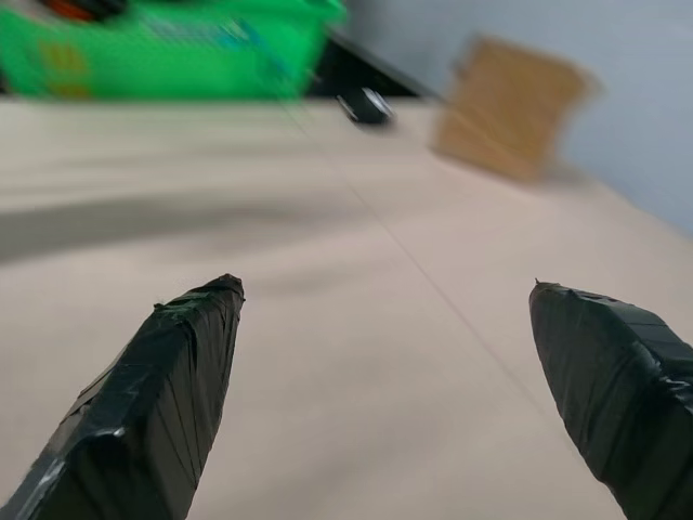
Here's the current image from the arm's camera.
Prompt: Could you estimate how far pixel (413, 254) is from the camera?
(1) 37.5 cm
(2) 19.4 cm
Response: (1)

Prompt: How much distance separates the camera from pixel (558, 339)?
(1) 2.6 cm
(2) 4.8 cm
(3) 1.4 cm
(4) 8.9 cm
Response: (4)

Prompt: Which sits further from the lens, pixel (193, 313) or pixel (44, 44)?
(1) pixel (193, 313)
(2) pixel (44, 44)
Response: (2)

Prompt: Tell me the distance between the camera and pixel (230, 27).
(1) 49.5 cm
(2) 34.5 cm
Response: (1)

Prompt: What's the 3D distance pixel (230, 27) to pixel (44, 44)?
(1) 40.2 cm
(2) 19.4 cm
Response: (2)

Prompt: Please tell me the depth of pixel (225, 332) as seen from the camera.
(1) 19.8 cm
(2) 13.3 cm
(3) 8.9 cm
Response: (3)

